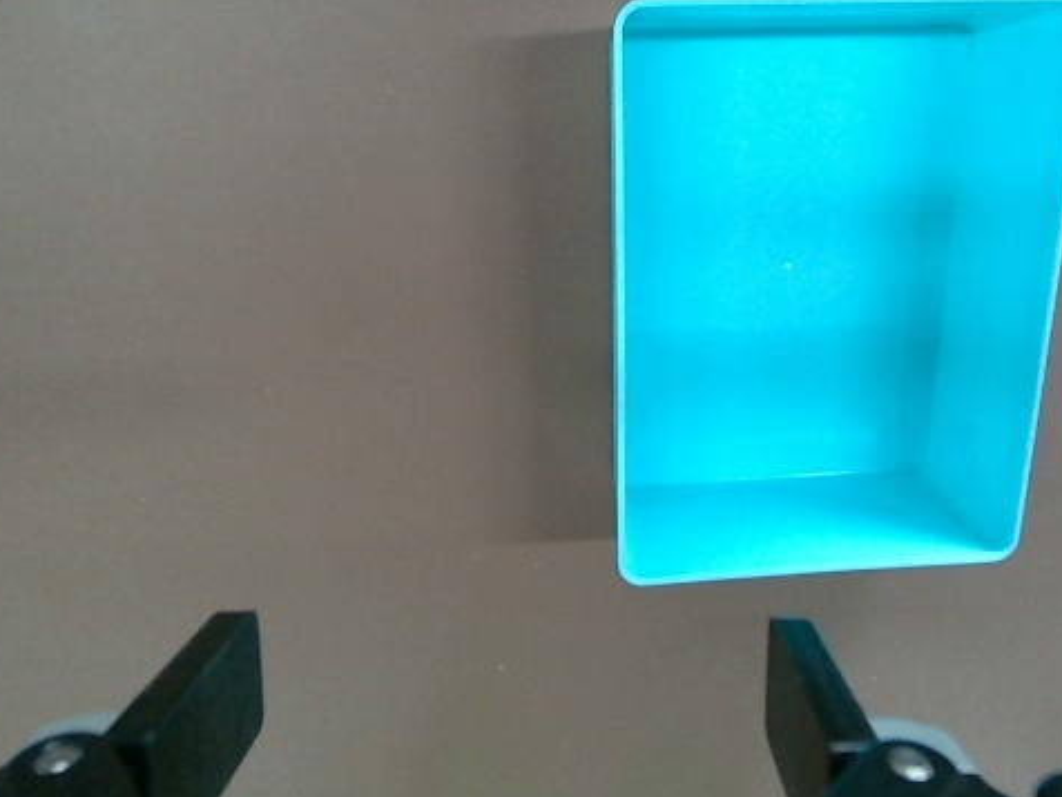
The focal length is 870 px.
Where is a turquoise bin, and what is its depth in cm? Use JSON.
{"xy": [844, 168], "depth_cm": 54.2}
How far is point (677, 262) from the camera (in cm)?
55.3
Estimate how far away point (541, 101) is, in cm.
51.6
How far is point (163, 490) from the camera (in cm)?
56.8
